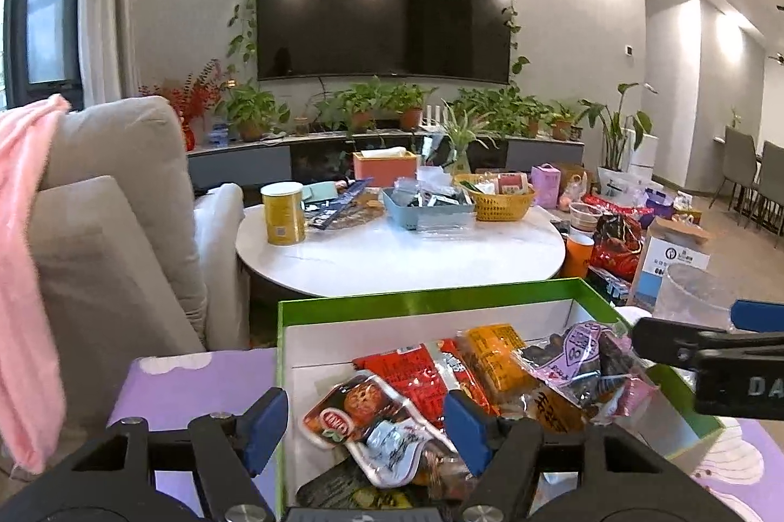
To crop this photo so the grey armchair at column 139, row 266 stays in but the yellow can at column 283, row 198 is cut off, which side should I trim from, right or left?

right

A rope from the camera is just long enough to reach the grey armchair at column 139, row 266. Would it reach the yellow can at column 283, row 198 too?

no

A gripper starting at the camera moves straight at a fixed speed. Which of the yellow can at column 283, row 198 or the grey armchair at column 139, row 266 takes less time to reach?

the grey armchair

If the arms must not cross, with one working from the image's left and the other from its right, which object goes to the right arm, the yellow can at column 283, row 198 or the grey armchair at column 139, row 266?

the yellow can

